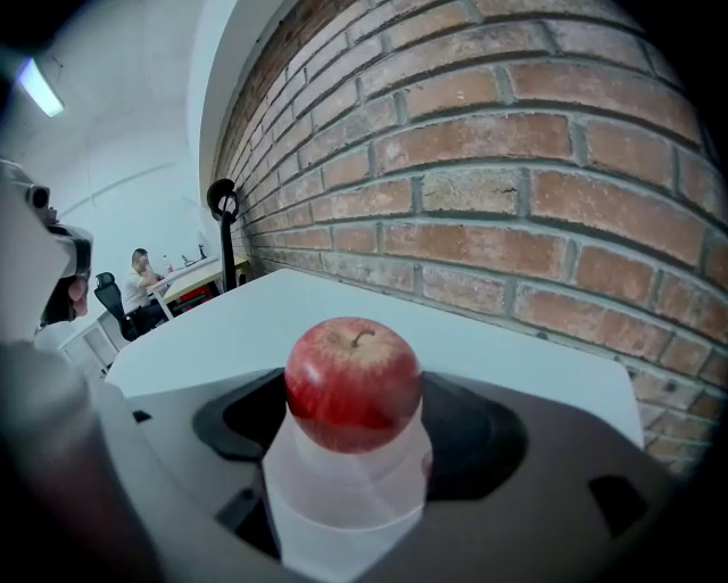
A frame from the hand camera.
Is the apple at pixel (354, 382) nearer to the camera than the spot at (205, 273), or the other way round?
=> the apple at pixel (354, 382)
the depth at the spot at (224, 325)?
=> approximately 299 mm
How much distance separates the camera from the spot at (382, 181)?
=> approximately 218 mm
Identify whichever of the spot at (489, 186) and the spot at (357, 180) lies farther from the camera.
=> the spot at (357, 180)
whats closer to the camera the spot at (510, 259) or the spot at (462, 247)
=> the spot at (510, 259)
